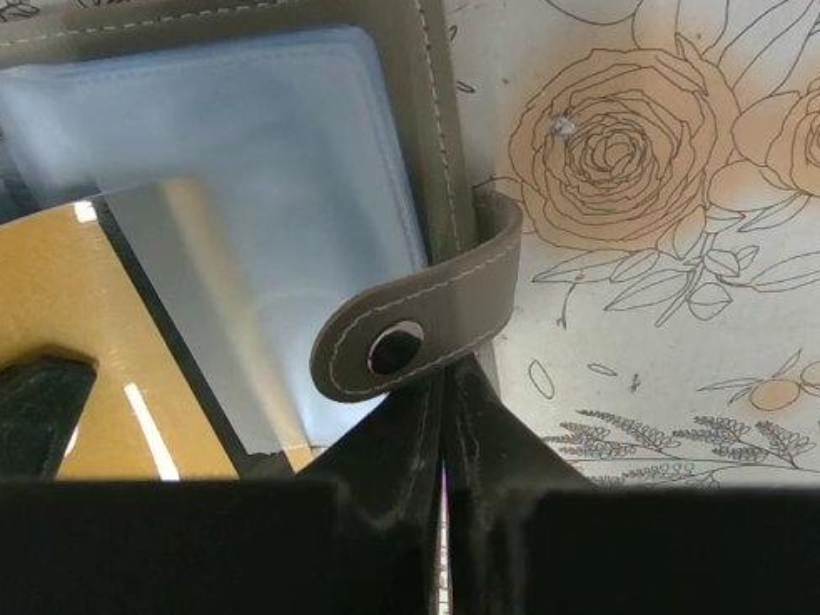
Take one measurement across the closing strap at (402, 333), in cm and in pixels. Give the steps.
Physical size ≈ 4.1 cm
Endpoints: (327, 397), (520, 235)
Size in the image = √((520 - 327)² + (397 - 235)²) = 252 px
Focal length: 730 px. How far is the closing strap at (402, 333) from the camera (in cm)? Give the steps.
Depth = focal length · physical size / size in the image = 730 · 4.1 / 252 = 11.9 cm
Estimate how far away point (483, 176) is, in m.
0.131
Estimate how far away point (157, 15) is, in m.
0.111
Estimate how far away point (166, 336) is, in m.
0.141
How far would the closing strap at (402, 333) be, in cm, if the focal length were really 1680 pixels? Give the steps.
Depth = focal length · physical size / size in the image = 1680 · 4.1 / 252 = 27.3 cm
